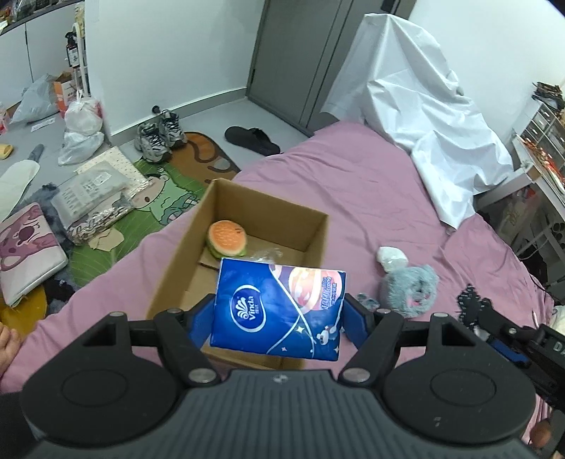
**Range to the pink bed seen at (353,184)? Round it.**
Its depth is about 51cm.

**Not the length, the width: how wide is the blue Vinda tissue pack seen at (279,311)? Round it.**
The blue Vinda tissue pack seen at (279,311): about 6cm.

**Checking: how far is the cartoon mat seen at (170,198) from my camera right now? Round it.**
94cm or so.

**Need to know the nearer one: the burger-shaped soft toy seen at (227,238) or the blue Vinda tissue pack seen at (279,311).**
That would be the blue Vinda tissue pack.

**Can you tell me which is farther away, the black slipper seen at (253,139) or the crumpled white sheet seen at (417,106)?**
Looks like the black slipper.

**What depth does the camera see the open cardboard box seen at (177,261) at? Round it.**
The open cardboard box seen at (177,261) sits about 26cm away.

